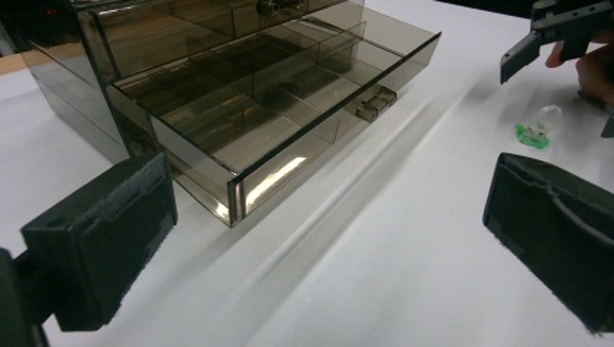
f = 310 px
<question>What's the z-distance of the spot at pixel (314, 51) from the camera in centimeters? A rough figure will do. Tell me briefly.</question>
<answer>I'd estimate 26 cm.</answer>
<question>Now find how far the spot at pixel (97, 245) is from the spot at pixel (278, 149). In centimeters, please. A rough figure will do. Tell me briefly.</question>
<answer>Looks like 8 cm.</answer>
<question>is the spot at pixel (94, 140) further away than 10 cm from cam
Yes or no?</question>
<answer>yes</answer>
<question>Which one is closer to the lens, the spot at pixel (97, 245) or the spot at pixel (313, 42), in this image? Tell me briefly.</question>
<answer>I'd say the spot at pixel (97, 245).</answer>
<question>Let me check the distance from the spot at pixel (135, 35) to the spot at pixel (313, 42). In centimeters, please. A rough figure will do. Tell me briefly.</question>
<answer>Looks like 14 cm.</answer>
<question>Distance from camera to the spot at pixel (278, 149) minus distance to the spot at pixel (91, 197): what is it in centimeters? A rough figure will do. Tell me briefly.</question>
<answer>The spot at pixel (278, 149) is 7 cm farther back.</answer>
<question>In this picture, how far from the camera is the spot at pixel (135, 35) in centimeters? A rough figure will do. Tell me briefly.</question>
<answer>Roughly 14 cm.</answer>
